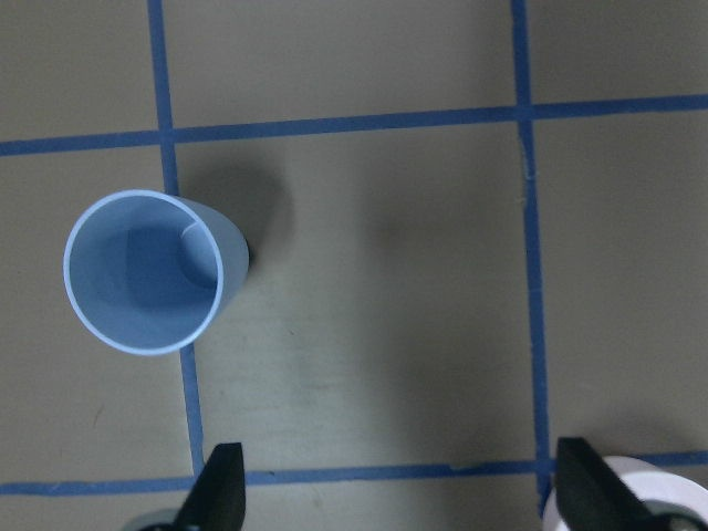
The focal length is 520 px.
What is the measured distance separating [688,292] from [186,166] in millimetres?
366

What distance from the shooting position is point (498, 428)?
383 millimetres

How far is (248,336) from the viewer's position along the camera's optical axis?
14.92 inches

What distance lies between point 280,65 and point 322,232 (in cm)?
11.7

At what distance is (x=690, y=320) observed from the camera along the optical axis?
1.206 feet

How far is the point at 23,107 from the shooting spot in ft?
1.183

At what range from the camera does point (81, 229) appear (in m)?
0.279

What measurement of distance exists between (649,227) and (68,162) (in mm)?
411

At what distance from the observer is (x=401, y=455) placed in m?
0.387

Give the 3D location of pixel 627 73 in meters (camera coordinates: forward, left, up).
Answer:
(0.347, -0.178, 0.128)

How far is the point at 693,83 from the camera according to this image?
34.7cm

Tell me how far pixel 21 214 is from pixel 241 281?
174 mm

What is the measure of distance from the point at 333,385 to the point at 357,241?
10.8 cm

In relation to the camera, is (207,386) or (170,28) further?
(207,386)

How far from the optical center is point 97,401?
0.389 meters

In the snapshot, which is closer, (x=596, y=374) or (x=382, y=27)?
(x=382, y=27)

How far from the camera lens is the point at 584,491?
12.3cm

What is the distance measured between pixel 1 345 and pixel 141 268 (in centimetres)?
14.3

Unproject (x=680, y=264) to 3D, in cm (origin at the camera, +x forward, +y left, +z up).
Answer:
(36.2, -22.3, 0.0)

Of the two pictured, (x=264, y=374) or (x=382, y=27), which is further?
(x=264, y=374)

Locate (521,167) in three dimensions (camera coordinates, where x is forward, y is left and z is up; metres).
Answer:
(0.358, -0.109, 0.067)
